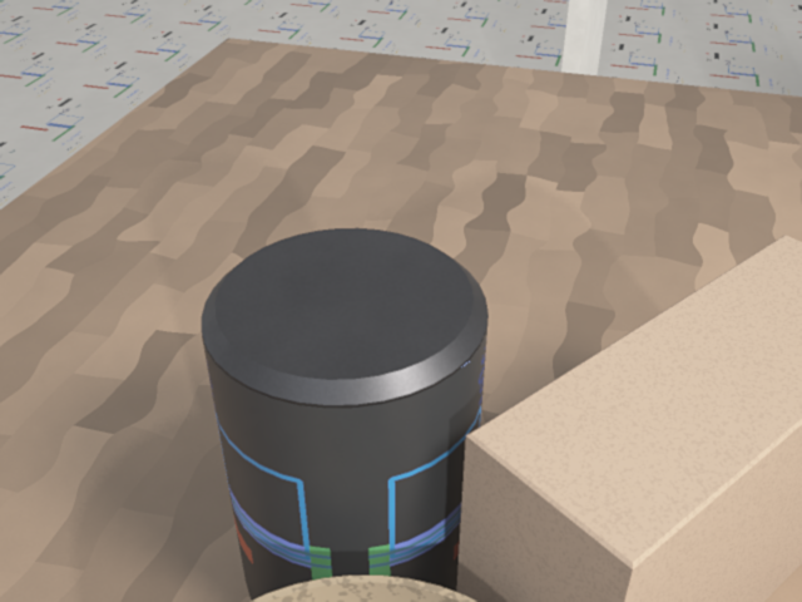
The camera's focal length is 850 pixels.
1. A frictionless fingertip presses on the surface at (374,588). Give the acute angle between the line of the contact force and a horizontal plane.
Roughly 5 deg.
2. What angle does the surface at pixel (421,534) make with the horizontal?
Roughly 90 deg.
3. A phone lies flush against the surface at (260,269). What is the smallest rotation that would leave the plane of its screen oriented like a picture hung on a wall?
Roughly 90 deg.
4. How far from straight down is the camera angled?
Roughly 54 deg.
